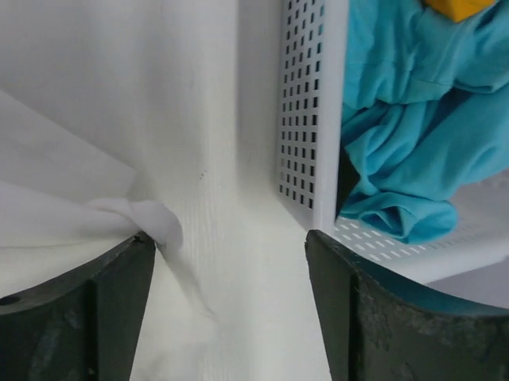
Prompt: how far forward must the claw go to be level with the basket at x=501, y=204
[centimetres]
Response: about 12.0 cm

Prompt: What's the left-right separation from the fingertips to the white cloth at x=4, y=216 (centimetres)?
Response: left: 14.4 cm

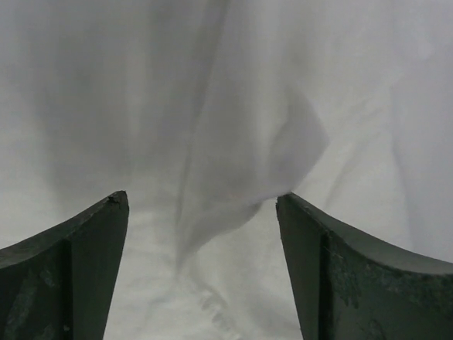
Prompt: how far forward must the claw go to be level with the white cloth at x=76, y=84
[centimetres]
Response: about 3.9 cm

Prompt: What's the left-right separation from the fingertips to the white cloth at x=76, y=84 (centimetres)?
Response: left: 5.6 cm

